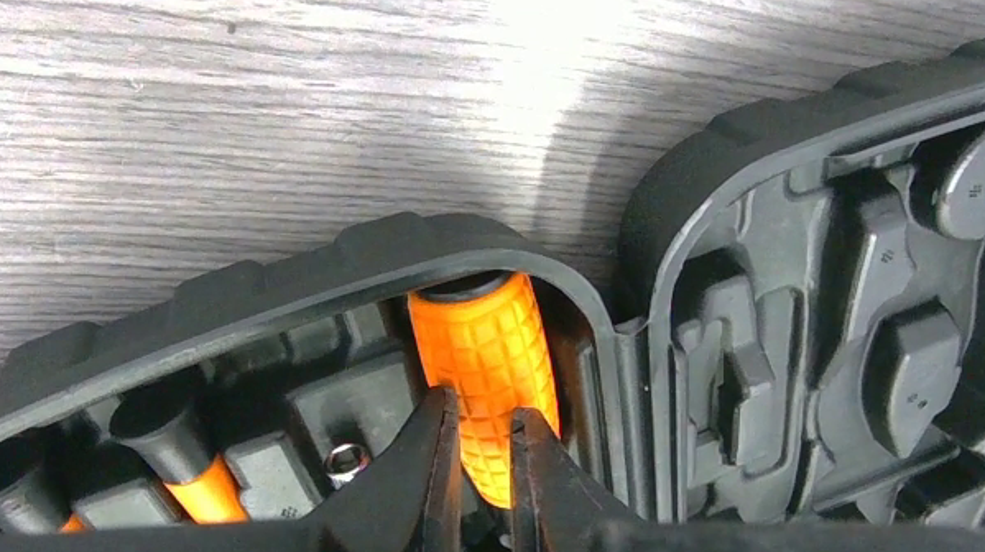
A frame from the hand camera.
Q: The arm must reach the tool kit at pixel (829,352), starting from the thick orange screwdriver handle at pixel (476,317); which direction across the image is that, left or right?
A: right
Q: Listing the tool kit at pixel (829,352) and the thick orange screwdriver handle at pixel (476,317) by position from left to right, someone accidentally reversed the order. Which ended up last, the tool kit at pixel (829,352) or the thick orange screwdriver handle at pixel (476,317)?
A: the thick orange screwdriver handle
Q: First claim: the tool kit at pixel (829,352) is closer to the camera than the thick orange screwdriver handle at pixel (476,317). Second claim: the thick orange screwdriver handle at pixel (476,317) is closer to the camera than the tool kit at pixel (829,352). Which should be rejected, the second claim or the first claim?
A: the first claim
Q: If the two objects were slid sideways until they lined up along the camera's line of sight, which would block the other from view, the thick orange screwdriver handle at pixel (476,317) or the tool kit at pixel (829,352)?
A: the thick orange screwdriver handle
